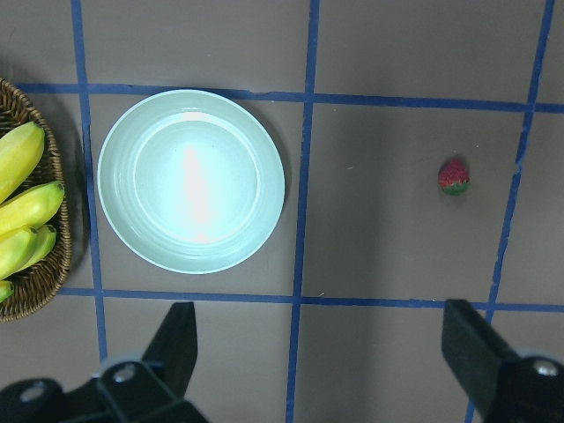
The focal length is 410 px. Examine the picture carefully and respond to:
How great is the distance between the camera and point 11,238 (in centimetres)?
39.8

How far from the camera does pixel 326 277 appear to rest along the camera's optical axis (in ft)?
1.61

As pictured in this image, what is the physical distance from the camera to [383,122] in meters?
0.44

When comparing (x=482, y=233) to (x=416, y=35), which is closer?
(x=416, y=35)

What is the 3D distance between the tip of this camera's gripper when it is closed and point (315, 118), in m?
0.31

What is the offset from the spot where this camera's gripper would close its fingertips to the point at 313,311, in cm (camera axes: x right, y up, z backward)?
(1.8, -8.5, -34.3)

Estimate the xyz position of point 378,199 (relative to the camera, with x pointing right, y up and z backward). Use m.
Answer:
(0.101, 0.012, -0.466)

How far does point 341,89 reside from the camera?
0.43 metres

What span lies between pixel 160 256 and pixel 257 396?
228 millimetres

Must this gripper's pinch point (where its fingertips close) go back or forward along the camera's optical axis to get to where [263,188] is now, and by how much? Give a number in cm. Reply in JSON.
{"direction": "forward", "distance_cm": 28.8}

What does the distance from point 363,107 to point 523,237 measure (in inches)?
9.61

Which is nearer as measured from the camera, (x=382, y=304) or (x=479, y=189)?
(x=479, y=189)

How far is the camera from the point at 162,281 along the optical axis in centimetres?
48.9

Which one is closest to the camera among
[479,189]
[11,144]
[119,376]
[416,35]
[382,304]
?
[119,376]

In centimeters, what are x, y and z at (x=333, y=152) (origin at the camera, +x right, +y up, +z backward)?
(4.9, 6.3, -45.1)

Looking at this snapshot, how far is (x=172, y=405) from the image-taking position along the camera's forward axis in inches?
3.15

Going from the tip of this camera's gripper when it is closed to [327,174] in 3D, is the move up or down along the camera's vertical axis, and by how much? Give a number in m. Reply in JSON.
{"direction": "up", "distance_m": 0.078}

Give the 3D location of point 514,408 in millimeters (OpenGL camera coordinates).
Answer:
(43, -38, -79)

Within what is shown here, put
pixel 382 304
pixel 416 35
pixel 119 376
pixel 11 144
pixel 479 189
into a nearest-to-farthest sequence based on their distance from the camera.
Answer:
1. pixel 119 376
2. pixel 11 144
3. pixel 416 35
4. pixel 479 189
5. pixel 382 304

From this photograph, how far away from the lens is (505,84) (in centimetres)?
43.5

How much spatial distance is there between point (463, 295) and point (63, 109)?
0.50 meters

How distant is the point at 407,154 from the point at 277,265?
0.638 ft

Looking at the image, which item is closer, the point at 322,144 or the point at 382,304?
the point at 322,144

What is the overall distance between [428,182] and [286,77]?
0.20m

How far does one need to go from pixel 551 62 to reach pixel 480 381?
1.425 ft

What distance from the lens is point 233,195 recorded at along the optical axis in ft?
1.49

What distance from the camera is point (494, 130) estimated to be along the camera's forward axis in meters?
0.45
